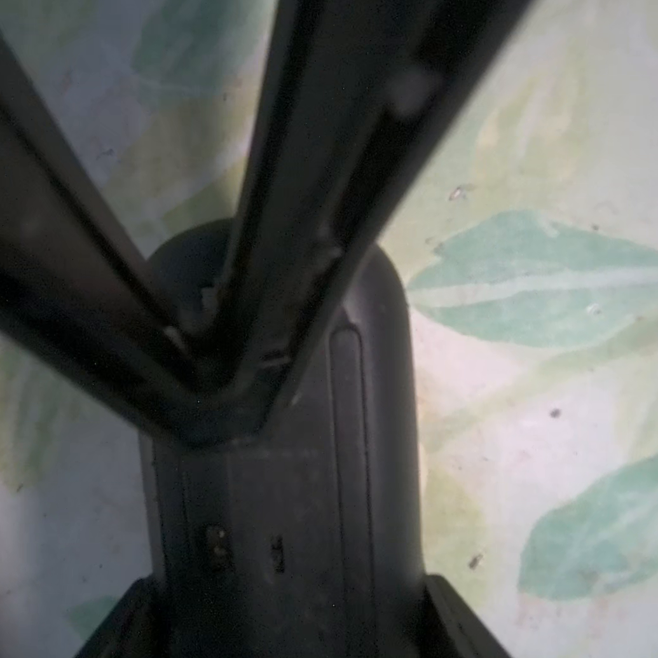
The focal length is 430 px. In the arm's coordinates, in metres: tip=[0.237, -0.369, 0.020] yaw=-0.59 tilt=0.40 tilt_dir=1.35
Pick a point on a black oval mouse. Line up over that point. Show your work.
Black oval mouse: pixel (274, 527)
Where the gripper would land: (290, 583)
Offset right in the image ≈ 0.001 m
Offset up in the image ≈ 0.024 m
Image right, in the arm's axes = (cos(yaw), sin(yaw)) = (cos(-0.59), sin(-0.59)) = (0.831, -0.556)
Image up, in the arm's axes = (-sin(yaw), cos(yaw)) = (0.556, 0.831)
Move = offset right · image right + offset up · image up = 0.001 · (0.831, -0.556) + 0.024 · (0.556, 0.831) = (0.014, 0.019) m
Target = tip + move = (0.237, -0.369) + (0.014, 0.019) = (0.251, -0.350) m
Length of the move = √(0.014² + 0.019²) = 0.024 m
Lined up already (within 0.02 m)? 0.024 ≥ 0.02, so no
